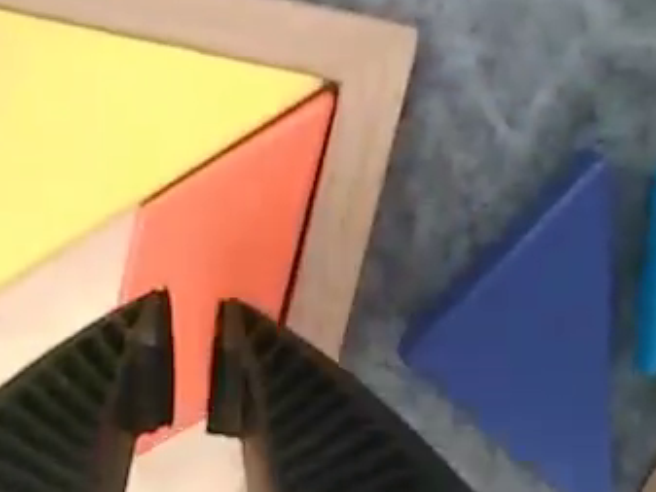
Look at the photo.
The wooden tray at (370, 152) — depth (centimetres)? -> By my estimate, the wooden tray at (370, 152) is 14 centimetres from the camera.
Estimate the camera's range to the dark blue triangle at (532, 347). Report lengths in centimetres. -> The dark blue triangle at (532, 347) lies at roughly 15 centimetres from the camera.
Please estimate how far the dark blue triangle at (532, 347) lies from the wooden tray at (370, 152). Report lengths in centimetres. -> The 3D distance between the dark blue triangle at (532, 347) and the wooden tray at (370, 152) comes to 4 centimetres.
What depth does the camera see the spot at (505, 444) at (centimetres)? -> In camera coordinates, the spot at (505, 444) has a depth of 16 centimetres.
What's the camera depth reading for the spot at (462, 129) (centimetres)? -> Looking through the camera, the spot at (462, 129) is about 15 centimetres away.
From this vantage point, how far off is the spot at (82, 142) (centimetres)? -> Seen from the camera, the spot at (82, 142) lies at a depth of 13 centimetres.
